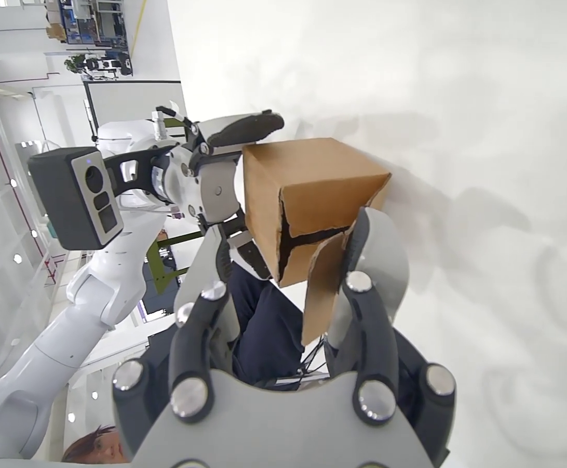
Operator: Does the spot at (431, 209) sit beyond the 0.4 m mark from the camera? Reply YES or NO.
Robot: NO
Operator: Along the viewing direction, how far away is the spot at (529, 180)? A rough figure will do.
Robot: roughly 0.11 m
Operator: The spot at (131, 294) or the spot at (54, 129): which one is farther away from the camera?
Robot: the spot at (54, 129)
